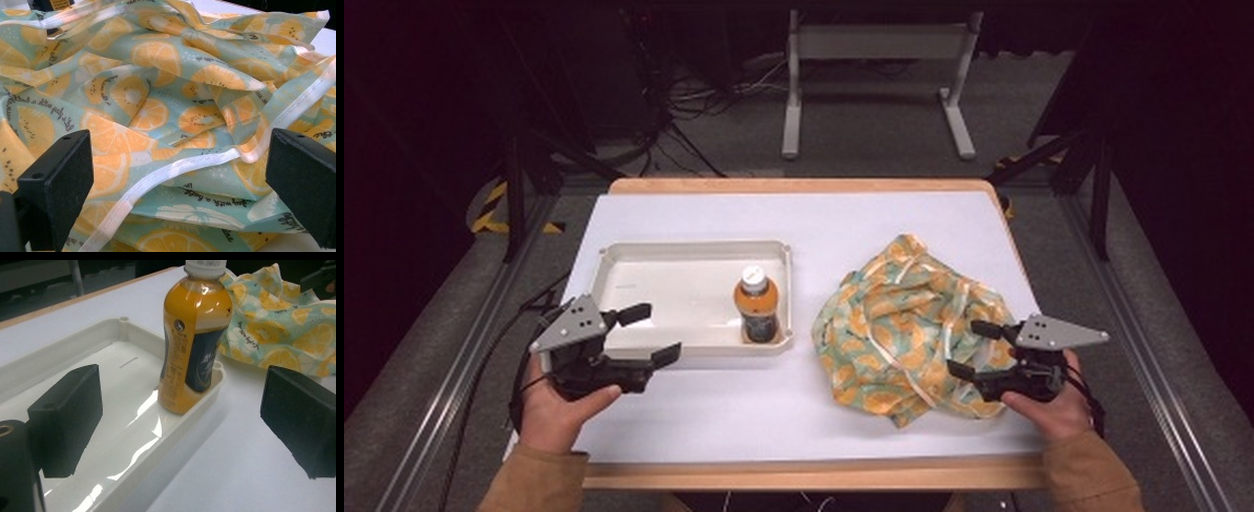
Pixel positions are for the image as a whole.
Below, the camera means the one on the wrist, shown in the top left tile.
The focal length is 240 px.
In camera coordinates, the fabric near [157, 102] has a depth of 22 cm.
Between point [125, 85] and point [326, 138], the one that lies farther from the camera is point [125, 85].
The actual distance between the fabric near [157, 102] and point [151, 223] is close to 12 cm.
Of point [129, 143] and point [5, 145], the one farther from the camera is point [129, 143].
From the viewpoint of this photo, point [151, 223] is 13 cm away.
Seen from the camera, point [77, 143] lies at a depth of 8 cm.
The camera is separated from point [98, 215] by 11 cm.
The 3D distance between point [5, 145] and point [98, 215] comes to 5 cm.
